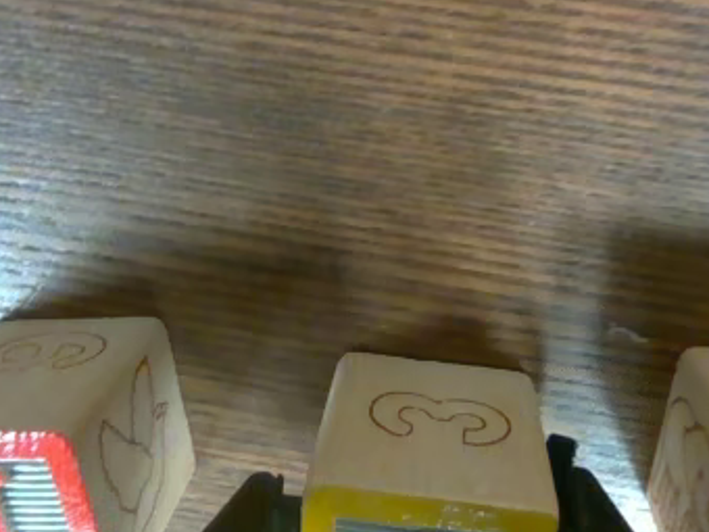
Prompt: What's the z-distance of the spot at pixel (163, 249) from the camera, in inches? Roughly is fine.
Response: 4 in

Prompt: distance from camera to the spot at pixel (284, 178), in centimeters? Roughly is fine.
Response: 10 cm

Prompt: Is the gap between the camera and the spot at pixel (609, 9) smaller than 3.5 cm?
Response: No

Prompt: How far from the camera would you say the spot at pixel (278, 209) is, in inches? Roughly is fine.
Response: 4 in

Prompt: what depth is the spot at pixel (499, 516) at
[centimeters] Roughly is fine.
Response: 8 cm

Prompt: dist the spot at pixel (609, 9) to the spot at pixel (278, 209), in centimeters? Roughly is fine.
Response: 5 cm

